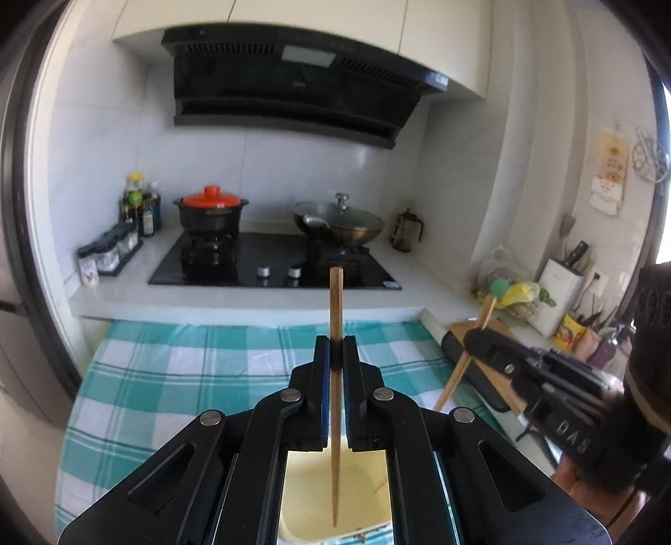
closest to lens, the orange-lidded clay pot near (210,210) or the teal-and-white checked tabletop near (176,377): teal-and-white checked tabletop
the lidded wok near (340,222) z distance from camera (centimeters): 75.2
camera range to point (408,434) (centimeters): 6.1
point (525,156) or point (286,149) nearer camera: point (525,156)
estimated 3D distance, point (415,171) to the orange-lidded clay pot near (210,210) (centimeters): 93.1
